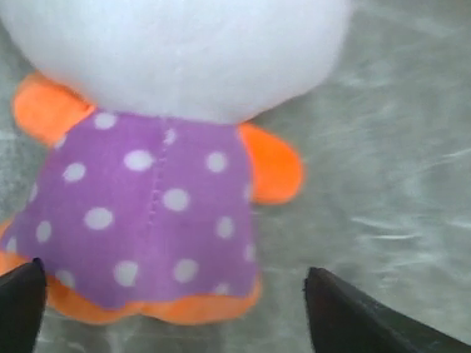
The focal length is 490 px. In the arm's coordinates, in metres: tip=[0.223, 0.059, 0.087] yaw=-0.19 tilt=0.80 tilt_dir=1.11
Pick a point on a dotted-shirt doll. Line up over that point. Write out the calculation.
Dotted-shirt doll: at (188, 21)
Spot straight below the gripper: (173, 276)
Gap right in the picture ≈ 0.004 m
Gap up in the picture ≈ 0.075 m
Picture right, in the arm's axes = (cos(yaw), sin(yaw)) = (cos(-0.19), sin(-0.19)) = (0.982, -0.189)
Picture up, in the arm's axes = (-sin(yaw), cos(yaw)) = (0.189, 0.982)
Move = gap right · picture right + gap up · picture up = 0.004 · (0.982, -0.189) + 0.075 · (0.189, 0.982) = (0.018, 0.073) m
Goal = tip + move = (0.223, 0.059) + (0.018, 0.073) = (0.241, 0.132) m
Distance to move = √(0.018² + 0.073²) = 0.075 m
Already lined up (within 0.02 m)? 0.075 ≥ 0.02, so no
